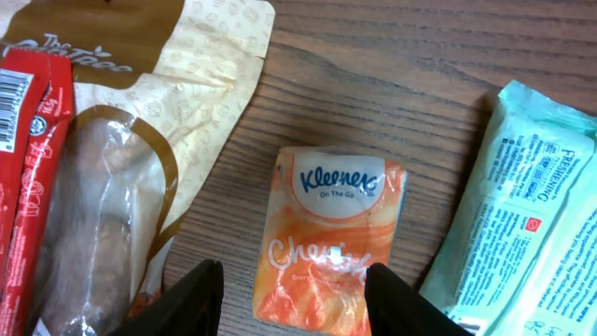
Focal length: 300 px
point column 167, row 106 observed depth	12.2 cm
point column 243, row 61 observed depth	13.5 cm
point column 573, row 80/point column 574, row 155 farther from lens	Point column 573, row 80
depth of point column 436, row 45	13.4 cm
